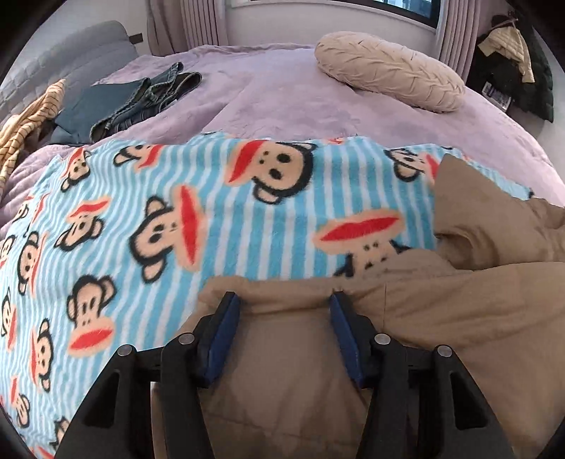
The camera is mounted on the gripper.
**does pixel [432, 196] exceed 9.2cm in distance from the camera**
yes

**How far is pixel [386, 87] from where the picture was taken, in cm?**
Approximately 28.3cm.

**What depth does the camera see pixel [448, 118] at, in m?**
0.284m from the camera.

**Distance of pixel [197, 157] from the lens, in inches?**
I'd say 7.1in.

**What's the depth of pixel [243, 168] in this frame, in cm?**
The camera is 17.6cm from pixel [243, 168].

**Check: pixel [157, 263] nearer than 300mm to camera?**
yes

